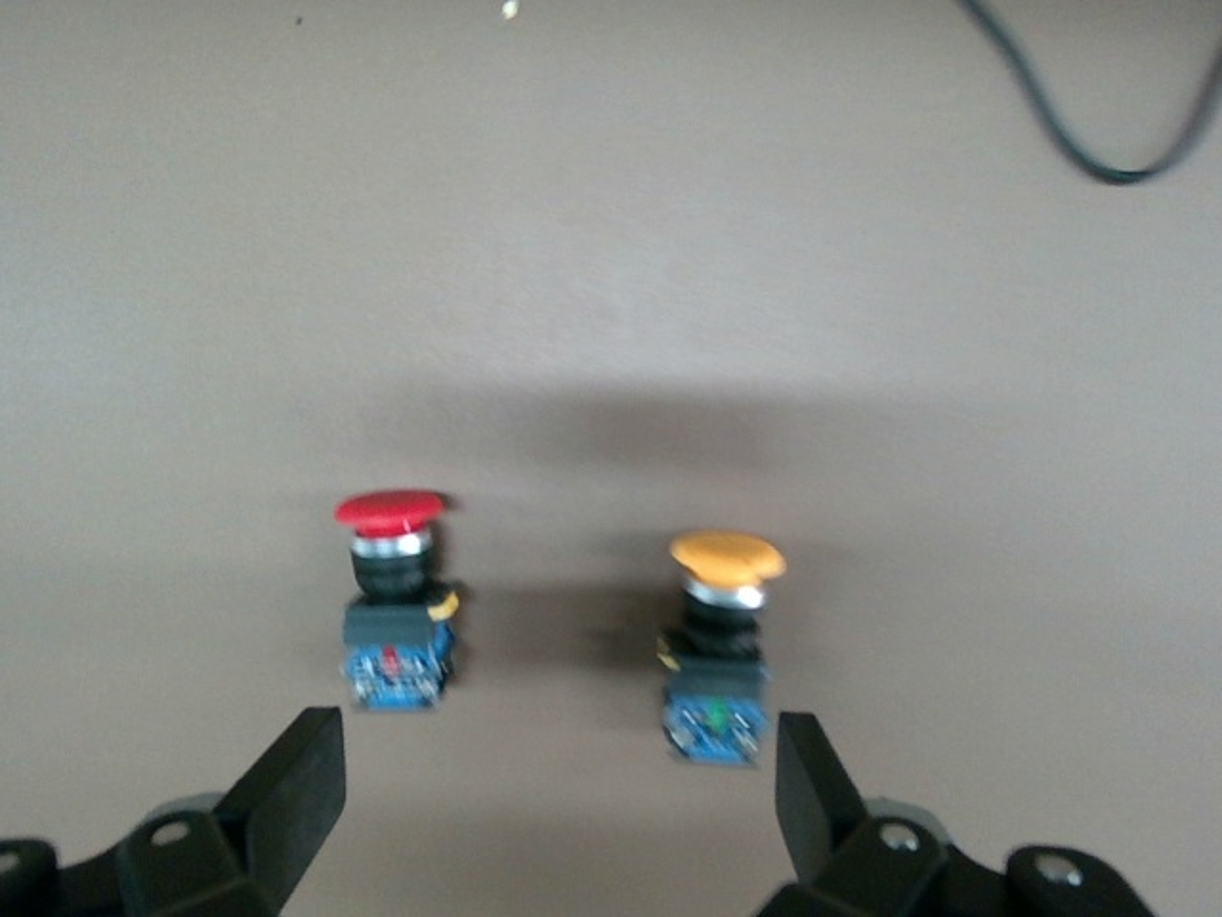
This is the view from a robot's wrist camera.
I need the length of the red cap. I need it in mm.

37mm

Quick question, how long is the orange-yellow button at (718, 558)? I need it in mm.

39mm

